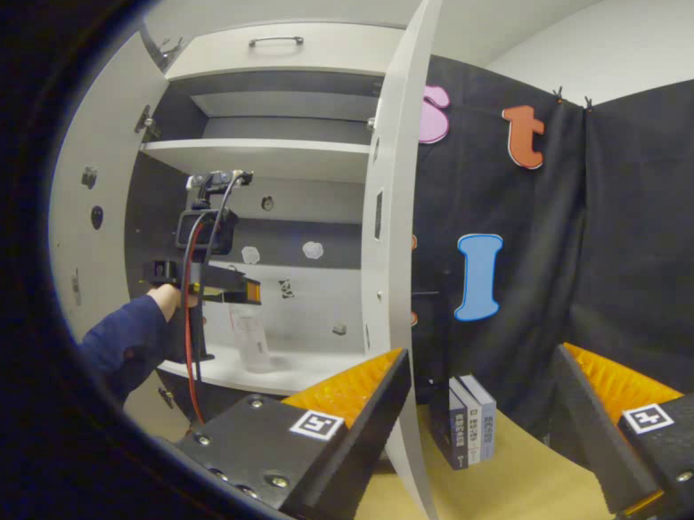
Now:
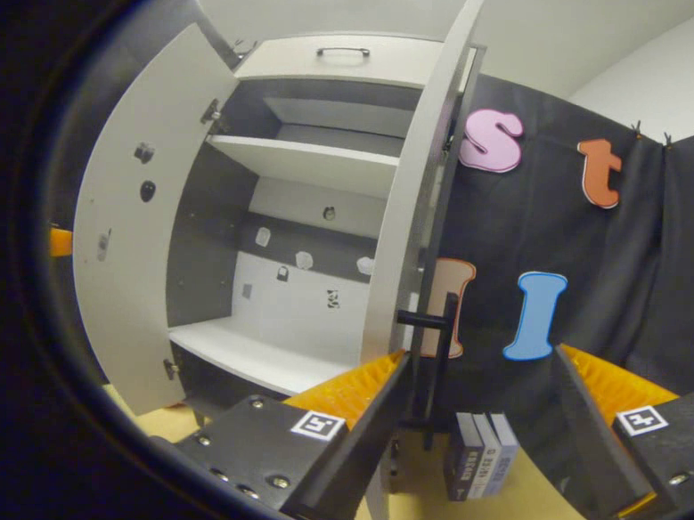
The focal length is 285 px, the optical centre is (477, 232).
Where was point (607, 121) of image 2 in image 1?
[529, 88]
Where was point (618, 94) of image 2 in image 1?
[537, 62]
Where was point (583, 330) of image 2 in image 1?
[523, 285]
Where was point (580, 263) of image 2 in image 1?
[512, 222]
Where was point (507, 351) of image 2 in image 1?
[458, 313]
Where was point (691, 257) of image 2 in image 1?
[617, 211]
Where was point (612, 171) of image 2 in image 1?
[535, 134]
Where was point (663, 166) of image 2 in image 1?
[584, 128]
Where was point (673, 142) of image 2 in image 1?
[594, 105]
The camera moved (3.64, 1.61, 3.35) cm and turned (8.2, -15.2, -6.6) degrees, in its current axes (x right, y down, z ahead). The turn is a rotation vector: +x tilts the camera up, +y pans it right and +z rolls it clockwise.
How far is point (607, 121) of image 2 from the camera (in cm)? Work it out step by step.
In image 1: (529, 88)
Lens distortion: too large to triangulate
Depth by eye: about 93.9 cm
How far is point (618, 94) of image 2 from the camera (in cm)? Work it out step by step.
In image 1: (537, 62)
Lens distortion: too large to triangulate
Depth by eye: about 132.9 cm
